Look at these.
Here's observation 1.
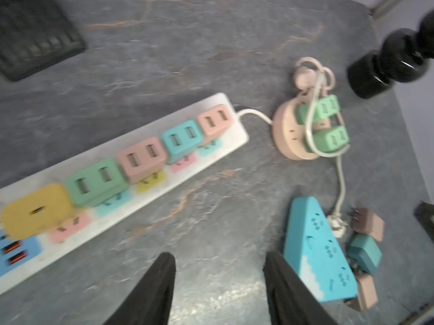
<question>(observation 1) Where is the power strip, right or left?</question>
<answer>left</answer>
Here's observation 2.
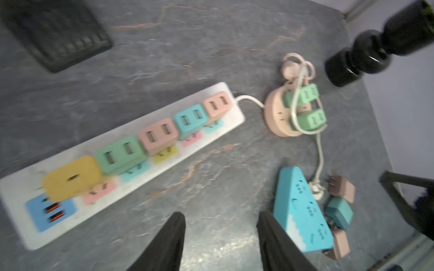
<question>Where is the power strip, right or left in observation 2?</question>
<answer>left</answer>
